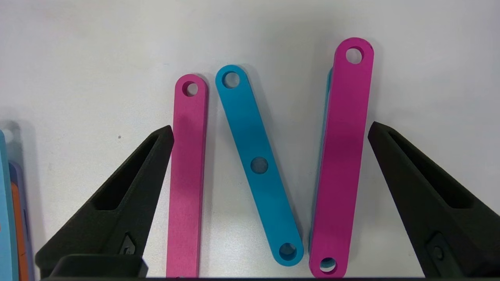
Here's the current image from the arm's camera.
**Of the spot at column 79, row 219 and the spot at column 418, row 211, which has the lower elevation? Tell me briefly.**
The spot at column 418, row 211 is lower.

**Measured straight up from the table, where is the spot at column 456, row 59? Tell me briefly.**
Its height is 0.0 cm.

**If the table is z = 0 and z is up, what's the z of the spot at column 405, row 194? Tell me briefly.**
It's 4.8 cm up.

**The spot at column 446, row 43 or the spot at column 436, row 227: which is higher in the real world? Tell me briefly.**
The spot at column 436, row 227 is higher.

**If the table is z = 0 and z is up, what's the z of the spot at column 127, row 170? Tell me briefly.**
It's 5.6 cm up.

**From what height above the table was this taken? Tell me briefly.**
It's 14.8 cm up.

